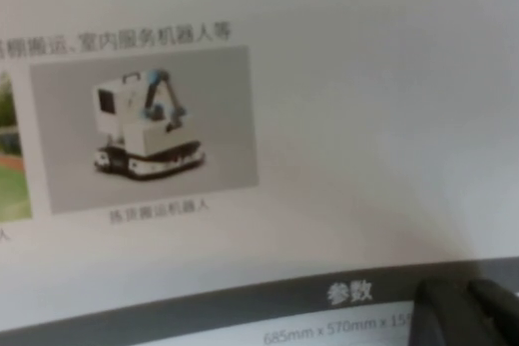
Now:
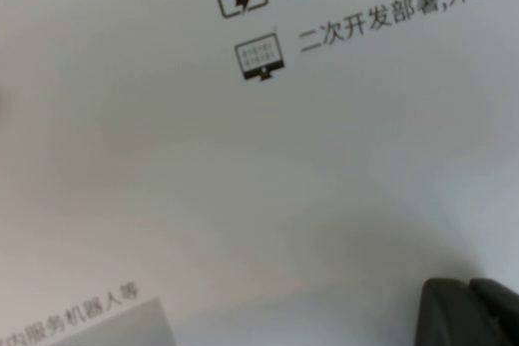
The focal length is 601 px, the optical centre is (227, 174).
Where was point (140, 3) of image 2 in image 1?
out of view
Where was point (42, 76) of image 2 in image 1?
out of view
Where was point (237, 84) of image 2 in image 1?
out of view
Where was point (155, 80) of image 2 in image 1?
out of view
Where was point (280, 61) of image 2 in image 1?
out of view
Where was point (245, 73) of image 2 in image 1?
out of view
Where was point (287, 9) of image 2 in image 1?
out of view
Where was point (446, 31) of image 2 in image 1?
out of view
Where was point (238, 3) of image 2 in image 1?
out of view
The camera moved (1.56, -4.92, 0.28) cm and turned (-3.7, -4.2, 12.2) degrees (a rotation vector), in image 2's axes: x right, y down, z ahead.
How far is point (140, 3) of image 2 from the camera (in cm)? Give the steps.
In image 1: out of view, so can't triangulate
Depth by eye ≈ 10.2 cm
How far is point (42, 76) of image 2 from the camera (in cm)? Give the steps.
In image 1: out of view, so can't triangulate
Depth by eye ≈ 10.1 cm
